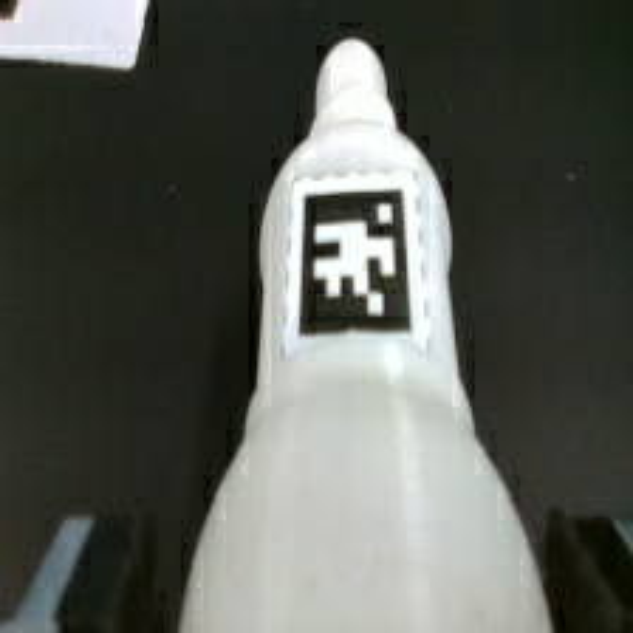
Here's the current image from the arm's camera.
distance between the point at x=131, y=464 and the point at x=100, y=244 (cm) = 4.3
the point at x=32, y=269 depth estimate (cm) = 13.5
the point at x=521, y=216 vs the point at x=467, y=35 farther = point at x=467, y=35
